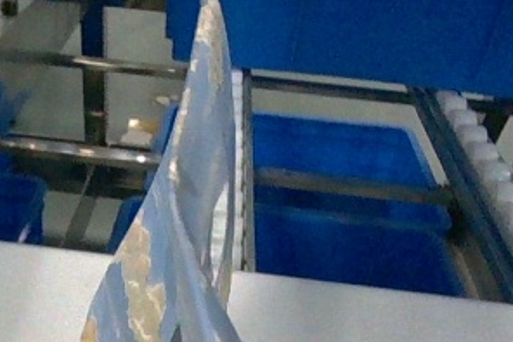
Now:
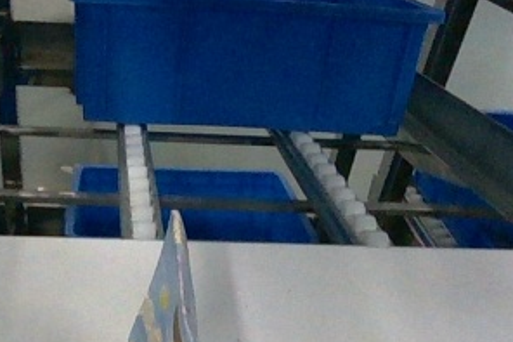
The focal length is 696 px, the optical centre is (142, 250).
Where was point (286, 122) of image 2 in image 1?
[436, 77]
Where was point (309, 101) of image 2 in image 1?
[470, 53]
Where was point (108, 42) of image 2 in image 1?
out of view
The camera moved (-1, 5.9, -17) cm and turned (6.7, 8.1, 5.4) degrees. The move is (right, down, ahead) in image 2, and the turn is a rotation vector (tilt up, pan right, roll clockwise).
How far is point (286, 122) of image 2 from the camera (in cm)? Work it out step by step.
Same point in image 1: (436, 77)
Lens distortion: small
With the camera's turn undone = (436, 77) rotated by (-6.7, -8.1, -5.4) degrees = (308, 147)
Disparity in y = 147 - 122 = 25 px
Pixels from centre = 147 - 250 = -103 px
Depth = (focal length · move down - pixels from centre · move ahead) / disparity = (696 · 5.9 - (-103) · (-17)) / 25 = (4106.4 - 1751) / 25 = 2355.4 / 25 = 94.2 cm
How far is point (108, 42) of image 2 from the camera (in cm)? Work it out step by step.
Same point in image 1: out of view, so can't triangulate
Depth ≈ 87.2 cm
